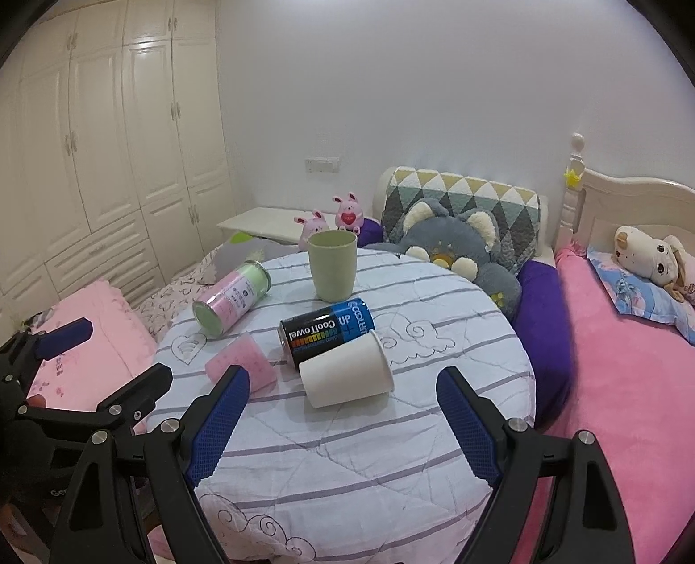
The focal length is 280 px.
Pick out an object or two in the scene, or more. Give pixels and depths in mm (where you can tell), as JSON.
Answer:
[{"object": "grey bear cushion", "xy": [454, 246], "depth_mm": 927}, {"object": "pink-green can", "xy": [231, 298], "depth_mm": 386}, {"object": "striped white quilt", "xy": [347, 460], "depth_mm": 224}, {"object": "white paper cup", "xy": [347, 372], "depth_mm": 264}, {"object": "blue-black can", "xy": [327, 332], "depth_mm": 319}, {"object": "pink cup", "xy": [242, 361]}]

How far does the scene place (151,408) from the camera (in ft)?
0.335

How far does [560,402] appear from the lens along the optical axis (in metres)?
0.453

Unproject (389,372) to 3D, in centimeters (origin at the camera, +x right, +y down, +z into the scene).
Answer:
(4.1, 8.8, 25.8)

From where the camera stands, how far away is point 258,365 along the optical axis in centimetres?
28.4

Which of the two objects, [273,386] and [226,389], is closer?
[226,389]

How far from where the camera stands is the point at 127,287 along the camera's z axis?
57.56 inches

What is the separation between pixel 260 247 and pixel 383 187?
65.9 cm

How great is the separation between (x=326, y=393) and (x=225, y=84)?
2262mm

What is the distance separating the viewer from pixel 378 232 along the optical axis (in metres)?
1.158

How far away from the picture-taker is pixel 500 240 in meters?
0.935

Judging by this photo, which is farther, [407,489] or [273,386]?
[273,386]

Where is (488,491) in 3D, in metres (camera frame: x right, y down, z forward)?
(0.136, 0.194, 0.178)

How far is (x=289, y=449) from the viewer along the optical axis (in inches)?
9.27

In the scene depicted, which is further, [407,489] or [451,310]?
[451,310]

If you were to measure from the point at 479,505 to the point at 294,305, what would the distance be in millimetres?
389

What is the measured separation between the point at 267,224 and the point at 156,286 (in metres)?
1.000

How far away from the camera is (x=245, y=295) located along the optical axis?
40.9 cm
